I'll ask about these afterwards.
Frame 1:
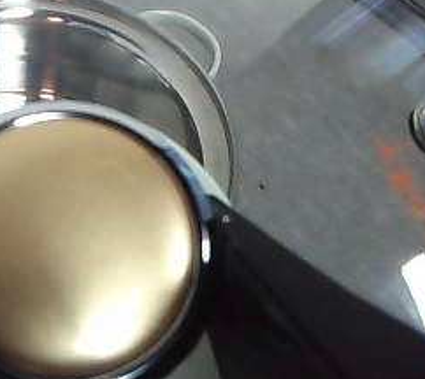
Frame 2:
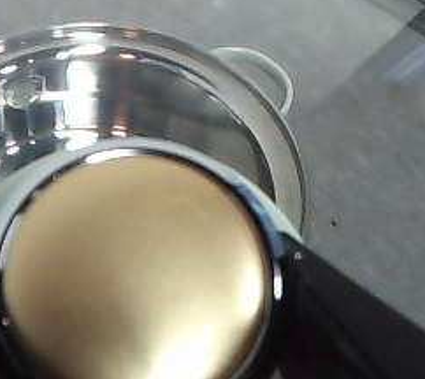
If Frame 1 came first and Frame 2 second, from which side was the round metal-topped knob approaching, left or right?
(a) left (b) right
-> (a)
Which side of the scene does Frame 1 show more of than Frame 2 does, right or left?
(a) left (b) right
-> (b)
